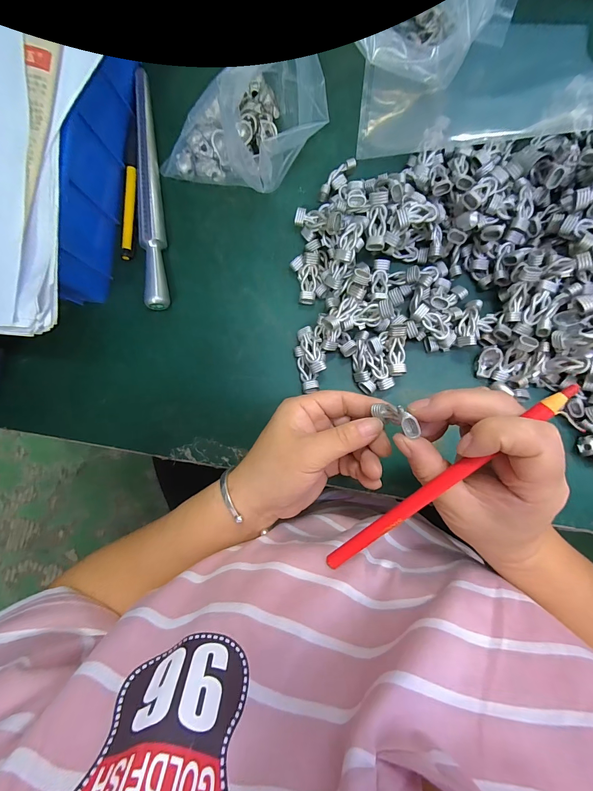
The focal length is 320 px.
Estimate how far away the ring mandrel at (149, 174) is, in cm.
31.4
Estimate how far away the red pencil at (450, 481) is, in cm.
18.5
